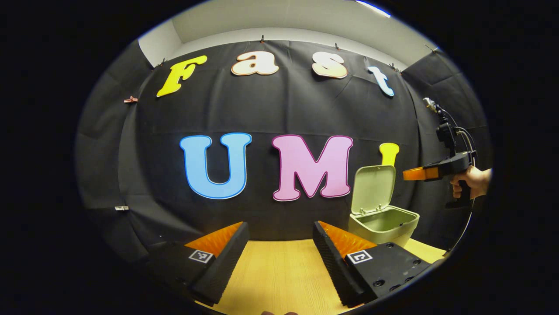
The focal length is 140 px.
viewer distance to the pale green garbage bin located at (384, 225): 39 cm
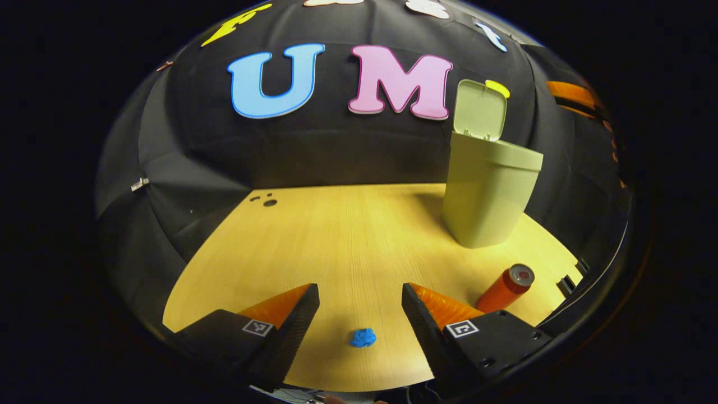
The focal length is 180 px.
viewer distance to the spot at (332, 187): 70 cm
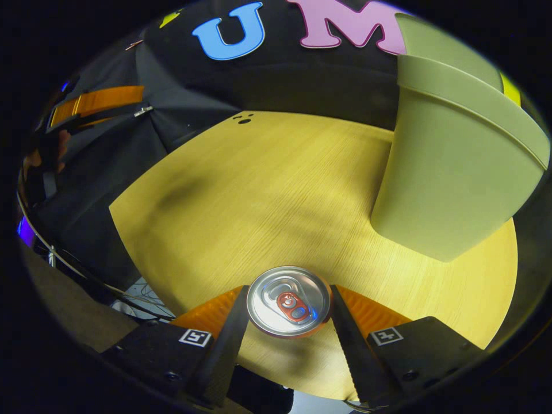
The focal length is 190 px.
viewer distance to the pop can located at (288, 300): 10 cm
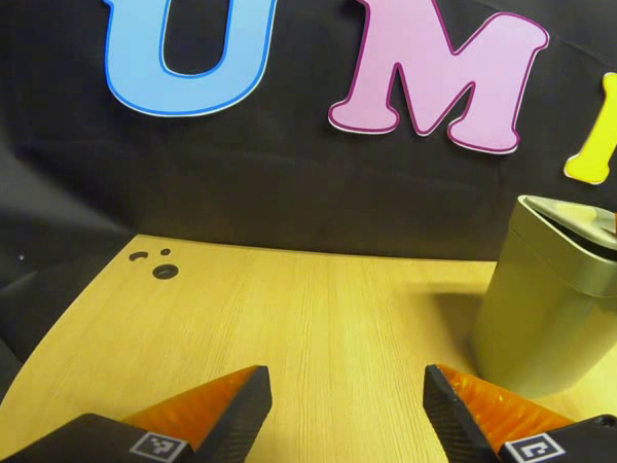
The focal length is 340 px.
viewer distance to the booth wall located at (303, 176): 58 cm
